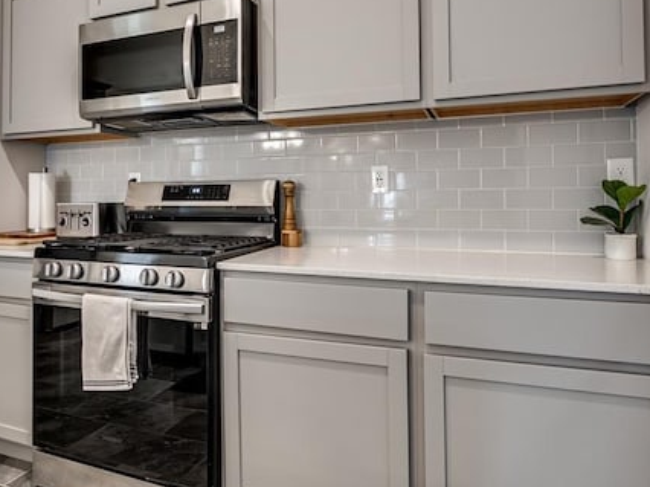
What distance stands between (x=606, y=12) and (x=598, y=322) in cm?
93

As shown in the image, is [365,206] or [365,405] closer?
[365,405]

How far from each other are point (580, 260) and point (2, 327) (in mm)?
2270

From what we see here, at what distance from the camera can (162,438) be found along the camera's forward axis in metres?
1.72

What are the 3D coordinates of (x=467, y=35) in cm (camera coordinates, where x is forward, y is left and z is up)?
(165, -47, 69)

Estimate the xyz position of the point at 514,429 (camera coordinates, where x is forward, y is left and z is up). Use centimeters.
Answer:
(142, -49, -48)

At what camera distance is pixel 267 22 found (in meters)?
1.84

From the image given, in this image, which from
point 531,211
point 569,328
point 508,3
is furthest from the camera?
point 531,211

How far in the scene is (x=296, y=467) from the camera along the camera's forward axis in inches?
64.2

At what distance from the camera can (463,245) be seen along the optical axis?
2.02 m

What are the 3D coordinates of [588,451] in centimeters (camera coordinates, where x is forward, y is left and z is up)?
(138, -65, -51)

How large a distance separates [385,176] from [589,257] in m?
0.78

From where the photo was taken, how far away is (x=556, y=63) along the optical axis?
158 cm

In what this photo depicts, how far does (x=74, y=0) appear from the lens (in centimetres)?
217

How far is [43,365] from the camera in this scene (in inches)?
74.4

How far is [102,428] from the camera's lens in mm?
1803

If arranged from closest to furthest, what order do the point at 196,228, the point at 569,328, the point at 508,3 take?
the point at 569,328 < the point at 508,3 < the point at 196,228

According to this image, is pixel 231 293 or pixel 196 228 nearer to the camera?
pixel 231 293

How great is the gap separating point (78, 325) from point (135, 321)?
282mm

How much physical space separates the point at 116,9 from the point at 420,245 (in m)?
1.62

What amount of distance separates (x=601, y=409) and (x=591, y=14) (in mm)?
1127

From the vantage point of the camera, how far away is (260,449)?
1.67 metres
